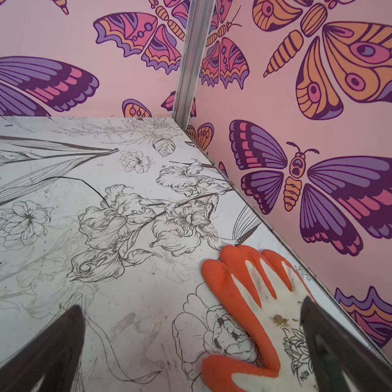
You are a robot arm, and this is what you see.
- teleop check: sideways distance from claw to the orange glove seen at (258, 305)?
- Lining my fingers up with the orange glove seen at (258, 305) takes a sideways move of 65mm right.
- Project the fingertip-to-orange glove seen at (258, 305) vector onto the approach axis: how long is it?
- The approach depth from the fingertips to the orange glove seen at (258, 305) is about 82mm.
